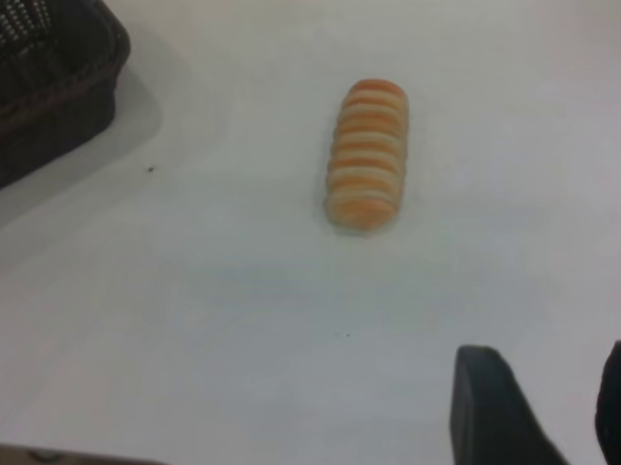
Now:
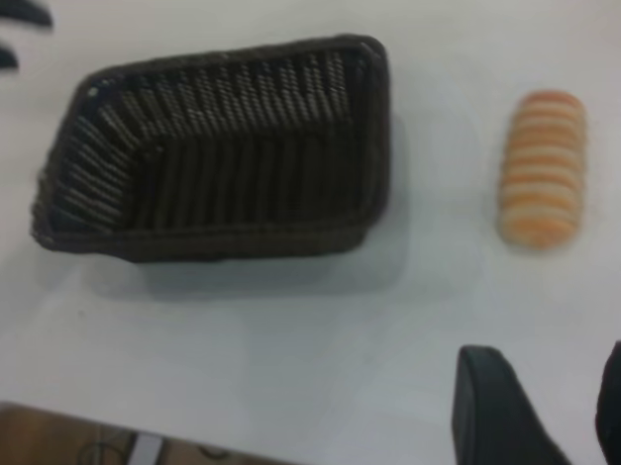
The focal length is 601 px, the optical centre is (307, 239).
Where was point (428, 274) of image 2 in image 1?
[259, 255]
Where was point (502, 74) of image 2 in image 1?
[335, 62]
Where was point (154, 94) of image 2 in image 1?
out of view
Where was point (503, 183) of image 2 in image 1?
[332, 166]
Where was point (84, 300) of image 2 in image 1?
out of view
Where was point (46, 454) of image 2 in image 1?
out of view
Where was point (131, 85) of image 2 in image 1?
out of view
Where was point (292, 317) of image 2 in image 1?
[115, 301]
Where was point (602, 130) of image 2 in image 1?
[423, 120]
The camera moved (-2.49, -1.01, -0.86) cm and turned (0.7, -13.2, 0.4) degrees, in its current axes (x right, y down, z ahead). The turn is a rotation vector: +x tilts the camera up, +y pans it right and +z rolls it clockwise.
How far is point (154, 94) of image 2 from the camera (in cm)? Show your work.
Same point in image 1: out of view, so can't triangulate
Depth: about 57.5 cm
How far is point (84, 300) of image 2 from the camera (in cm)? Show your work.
Same point in image 1: out of view, so can't triangulate
Depth: about 56.0 cm
